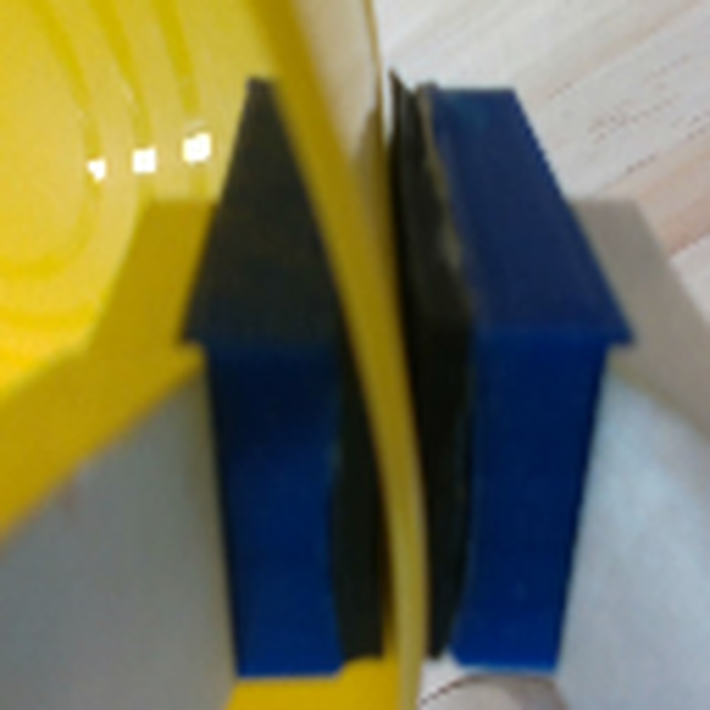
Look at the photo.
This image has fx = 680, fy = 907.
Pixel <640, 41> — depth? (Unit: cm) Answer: 23.1 centimetres
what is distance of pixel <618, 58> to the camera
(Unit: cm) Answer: 23.3 centimetres
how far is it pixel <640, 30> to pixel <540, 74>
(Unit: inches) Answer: 1.3 inches
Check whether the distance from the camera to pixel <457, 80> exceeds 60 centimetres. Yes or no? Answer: No
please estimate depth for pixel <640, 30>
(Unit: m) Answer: 0.230 metres
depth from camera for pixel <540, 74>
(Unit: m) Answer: 0.235 metres
